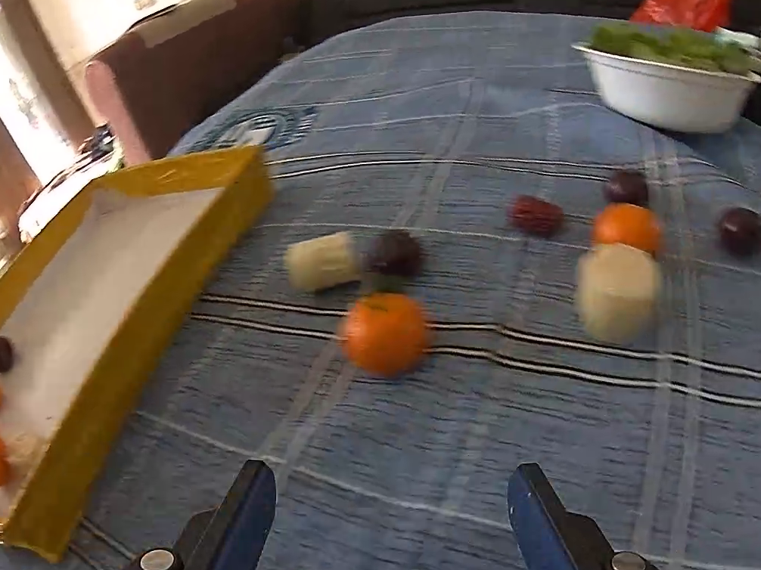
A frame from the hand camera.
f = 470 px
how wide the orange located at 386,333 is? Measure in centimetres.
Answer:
3.7cm
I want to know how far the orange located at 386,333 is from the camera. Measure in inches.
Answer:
7.4in
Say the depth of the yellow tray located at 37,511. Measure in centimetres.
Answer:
16.2cm
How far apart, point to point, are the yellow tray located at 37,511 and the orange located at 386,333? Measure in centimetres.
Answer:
18.6cm
